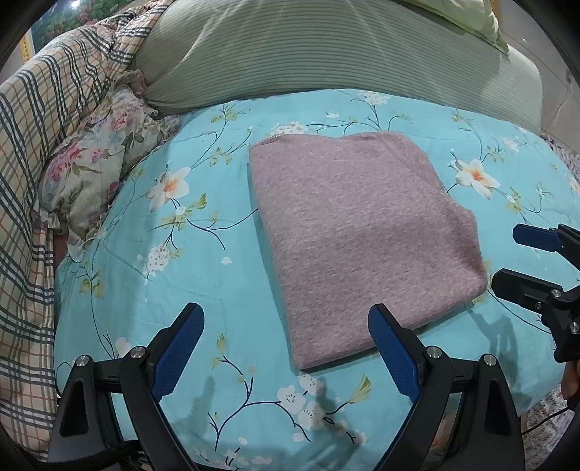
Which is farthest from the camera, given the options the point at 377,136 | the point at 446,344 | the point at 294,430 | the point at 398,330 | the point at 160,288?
the point at 377,136

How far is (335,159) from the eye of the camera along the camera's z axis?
0.930ft

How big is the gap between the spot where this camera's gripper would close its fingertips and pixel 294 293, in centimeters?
6.9

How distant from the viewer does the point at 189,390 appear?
0.179 m

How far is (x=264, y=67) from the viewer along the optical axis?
40.1 cm

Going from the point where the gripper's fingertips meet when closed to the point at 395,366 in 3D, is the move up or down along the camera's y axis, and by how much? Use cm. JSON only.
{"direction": "down", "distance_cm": 1.8}

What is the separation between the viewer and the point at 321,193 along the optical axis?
248 mm

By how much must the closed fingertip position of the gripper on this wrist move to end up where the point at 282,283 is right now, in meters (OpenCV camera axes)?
(-0.003, 0.003, 0.077)

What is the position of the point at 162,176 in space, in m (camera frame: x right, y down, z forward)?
(-0.248, -0.134, 0.388)

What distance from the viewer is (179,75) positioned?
40.1 cm

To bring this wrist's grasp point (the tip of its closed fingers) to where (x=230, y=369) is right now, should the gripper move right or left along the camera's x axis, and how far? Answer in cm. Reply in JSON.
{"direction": "left", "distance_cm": 5.4}

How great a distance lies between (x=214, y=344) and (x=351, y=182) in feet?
0.791

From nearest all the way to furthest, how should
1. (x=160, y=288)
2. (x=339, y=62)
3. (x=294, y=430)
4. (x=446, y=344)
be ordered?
(x=294, y=430), (x=446, y=344), (x=160, y=288), (x=339, y=62)

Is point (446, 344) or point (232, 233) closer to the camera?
point (446, 344)

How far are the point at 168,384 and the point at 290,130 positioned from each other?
0.428m

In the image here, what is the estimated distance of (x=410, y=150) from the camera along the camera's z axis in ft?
0.876

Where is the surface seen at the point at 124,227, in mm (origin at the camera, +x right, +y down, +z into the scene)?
(-289, -29, 327)

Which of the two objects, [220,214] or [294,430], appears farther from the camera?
[220,214]

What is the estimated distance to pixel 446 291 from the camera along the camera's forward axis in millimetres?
182

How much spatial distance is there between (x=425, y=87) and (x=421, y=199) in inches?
17.65

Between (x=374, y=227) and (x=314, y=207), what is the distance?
67 millimetres

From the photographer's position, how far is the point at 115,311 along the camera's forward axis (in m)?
0.238

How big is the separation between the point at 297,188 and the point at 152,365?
230mm

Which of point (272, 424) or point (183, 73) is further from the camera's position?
point (183, 73)

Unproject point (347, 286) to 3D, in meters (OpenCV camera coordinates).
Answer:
(0.057, 0.039, 0.198)

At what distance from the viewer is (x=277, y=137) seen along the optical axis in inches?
12.90

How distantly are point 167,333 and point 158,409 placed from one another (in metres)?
0.041
